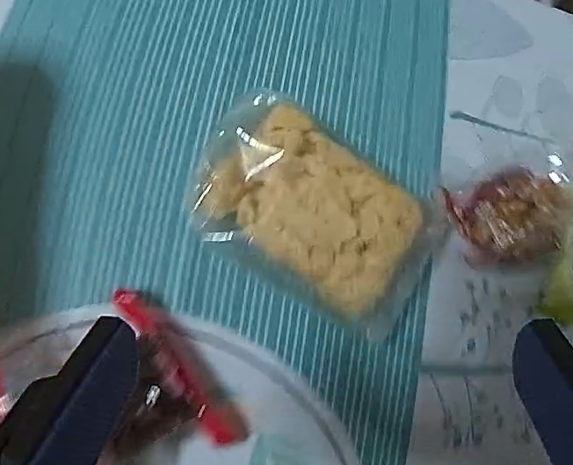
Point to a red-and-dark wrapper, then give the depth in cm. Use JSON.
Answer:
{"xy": [183, 387], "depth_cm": 21.9}

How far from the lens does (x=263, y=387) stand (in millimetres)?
224

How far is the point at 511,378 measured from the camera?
9.56 inches

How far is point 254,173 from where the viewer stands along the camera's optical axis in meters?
0.211

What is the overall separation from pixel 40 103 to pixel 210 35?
8.7cm

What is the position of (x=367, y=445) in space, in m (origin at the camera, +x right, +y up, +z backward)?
(0.035, -0.096, -0.227)

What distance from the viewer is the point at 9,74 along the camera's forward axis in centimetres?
22.6

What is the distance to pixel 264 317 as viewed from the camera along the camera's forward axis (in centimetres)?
22.9

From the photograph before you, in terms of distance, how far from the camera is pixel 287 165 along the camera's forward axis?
212 millimetres

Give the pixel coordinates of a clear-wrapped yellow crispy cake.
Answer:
(315, 202)

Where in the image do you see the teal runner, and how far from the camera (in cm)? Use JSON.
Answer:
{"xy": [165, 44], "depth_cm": 24.1}

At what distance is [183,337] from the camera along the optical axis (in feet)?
0.729

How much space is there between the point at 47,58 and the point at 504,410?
0.276 meters

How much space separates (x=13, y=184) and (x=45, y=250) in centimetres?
3.4

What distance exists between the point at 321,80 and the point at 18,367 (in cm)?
19.1

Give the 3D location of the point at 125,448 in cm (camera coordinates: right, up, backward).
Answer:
(-6.8, -9.2, -20.9)

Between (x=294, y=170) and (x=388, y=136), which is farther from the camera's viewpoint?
(x=388, y=136)

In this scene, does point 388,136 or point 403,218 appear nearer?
point 403,218

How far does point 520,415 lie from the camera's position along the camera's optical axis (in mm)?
240
